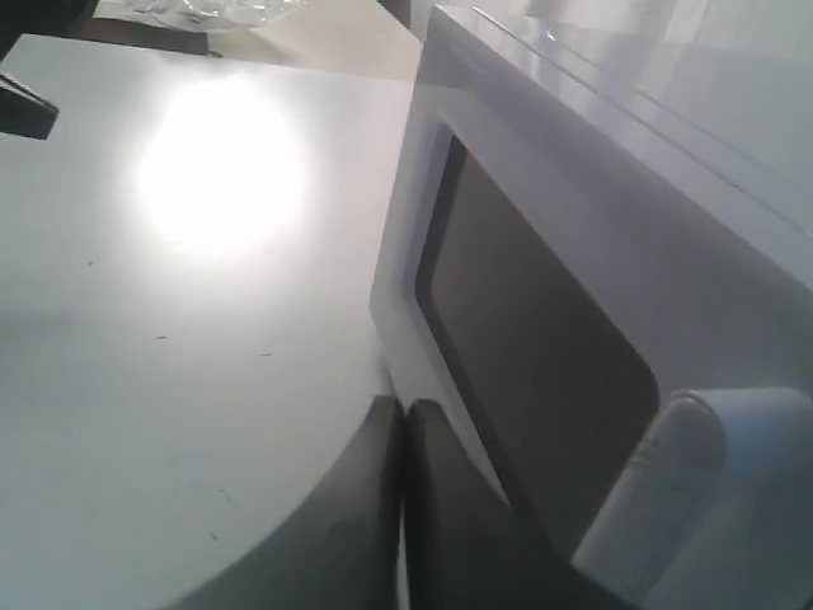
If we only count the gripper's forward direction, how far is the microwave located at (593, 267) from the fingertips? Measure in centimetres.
About 11.2 cm
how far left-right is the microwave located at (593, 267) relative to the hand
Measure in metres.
Right by 0.068 m
